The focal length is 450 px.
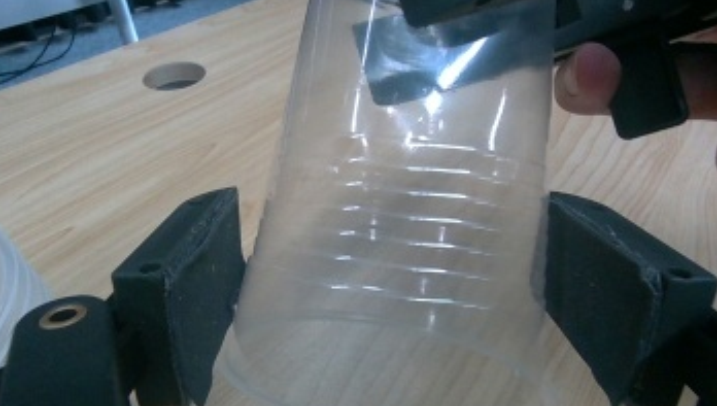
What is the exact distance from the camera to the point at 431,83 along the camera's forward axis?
98 mm

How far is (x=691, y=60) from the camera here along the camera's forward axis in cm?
12.8

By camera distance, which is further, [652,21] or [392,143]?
[652,21]

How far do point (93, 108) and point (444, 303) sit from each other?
0.337 meters

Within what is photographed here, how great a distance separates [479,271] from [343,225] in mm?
26

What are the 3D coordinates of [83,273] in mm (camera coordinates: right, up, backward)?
(-134, -34, -214)

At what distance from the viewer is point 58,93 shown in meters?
0.341

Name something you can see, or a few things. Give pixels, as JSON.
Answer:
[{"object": "clear plastic cup", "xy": [417, 268]}]

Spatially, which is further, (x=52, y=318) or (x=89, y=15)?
(x=89, y=15)

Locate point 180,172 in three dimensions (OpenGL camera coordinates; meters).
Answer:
(-0.110, 0.019, -0.273)

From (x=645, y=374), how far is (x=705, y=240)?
21.6 cm

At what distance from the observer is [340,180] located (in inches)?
3.32

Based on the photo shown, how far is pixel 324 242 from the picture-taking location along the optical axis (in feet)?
0.276

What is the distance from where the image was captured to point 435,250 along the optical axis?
0.082 metres

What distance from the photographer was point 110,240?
230mm

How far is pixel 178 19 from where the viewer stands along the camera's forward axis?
200.5cm

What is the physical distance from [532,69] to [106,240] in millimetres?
219

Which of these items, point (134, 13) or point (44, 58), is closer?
point (44, 58)
